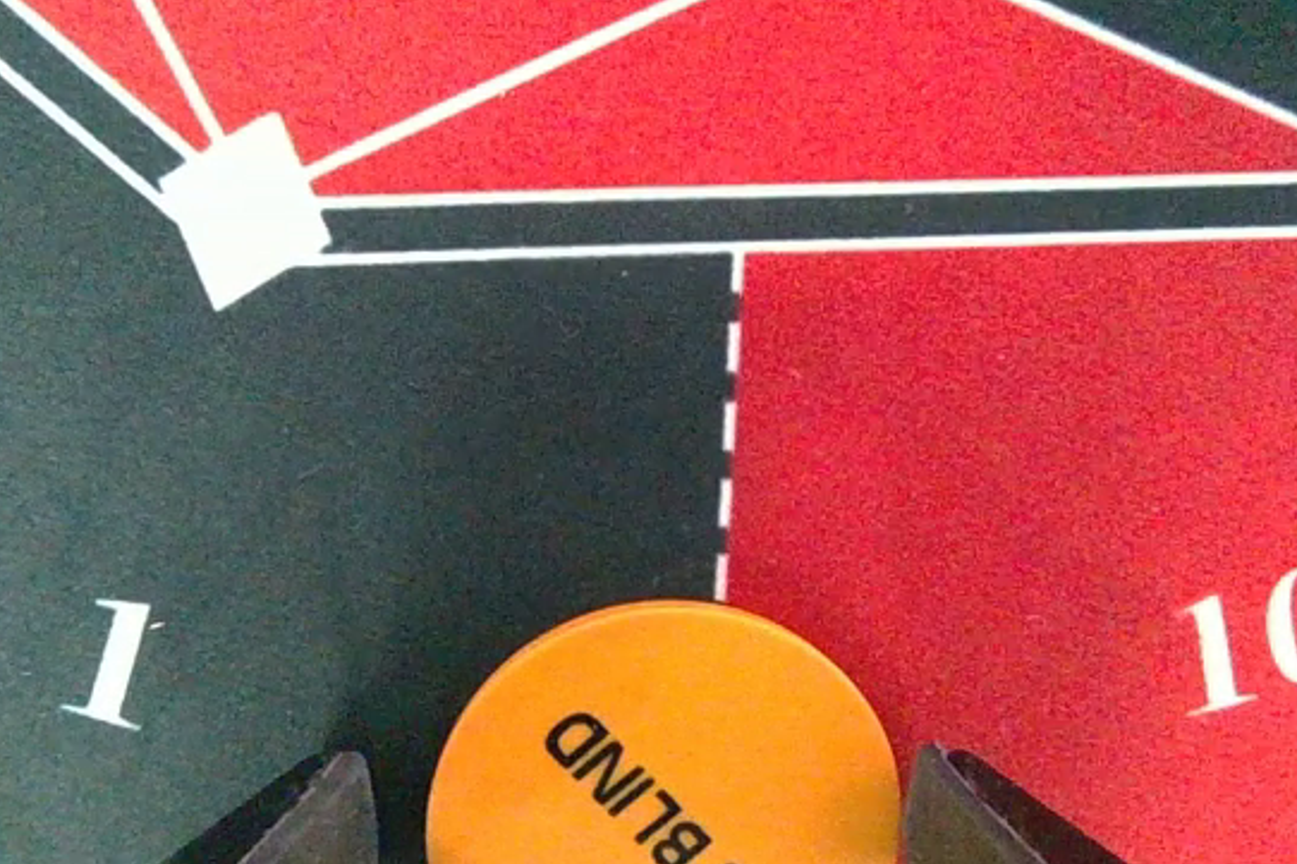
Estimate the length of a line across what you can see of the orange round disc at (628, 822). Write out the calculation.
True size ≈ 4.7 cm
Endpoints: (429, 822), (898, 822)
Size in pixels = 898 - 429 = 469 px
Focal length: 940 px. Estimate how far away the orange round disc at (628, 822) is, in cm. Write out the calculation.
Distance = focal length * true size / size in pixels = 940 * 4.7 / 469 = 9.4 cm
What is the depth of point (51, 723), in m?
0.09
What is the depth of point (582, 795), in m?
0.09
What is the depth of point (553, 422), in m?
0.09
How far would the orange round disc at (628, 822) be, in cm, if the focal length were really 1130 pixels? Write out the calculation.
Distance = focal length * true size / size in pixels = 1130 * 4.7 / 469 = 11.3 cm
